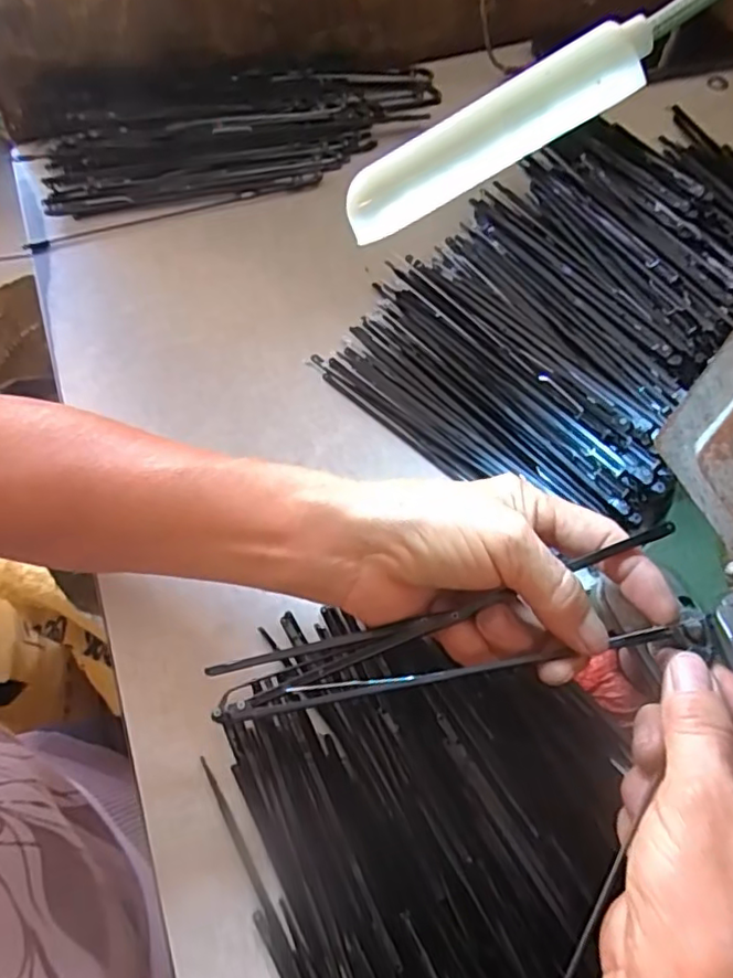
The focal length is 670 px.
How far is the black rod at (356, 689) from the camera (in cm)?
24.8
